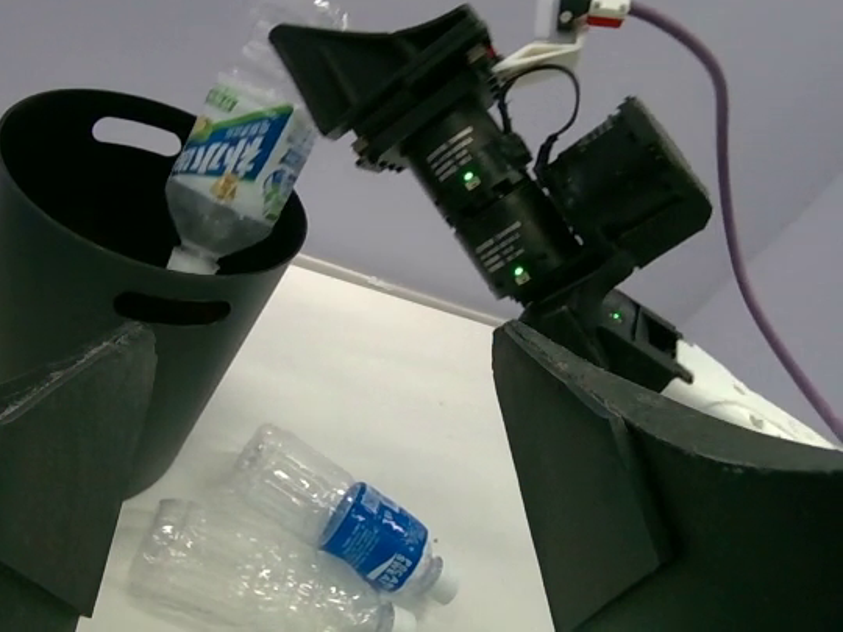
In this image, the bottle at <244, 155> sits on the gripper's left.
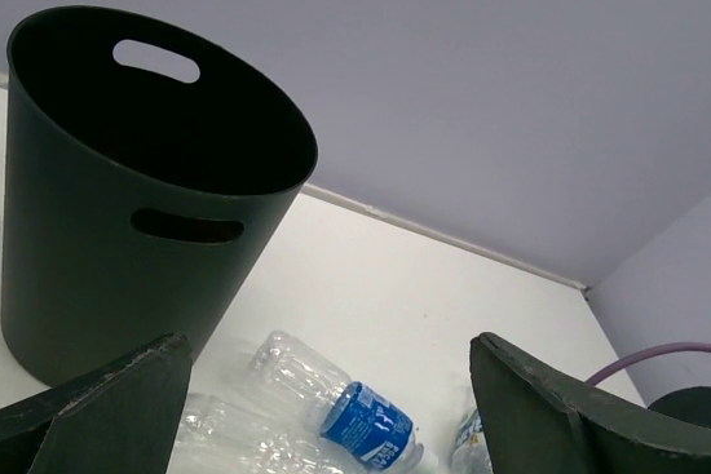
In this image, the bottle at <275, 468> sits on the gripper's left.
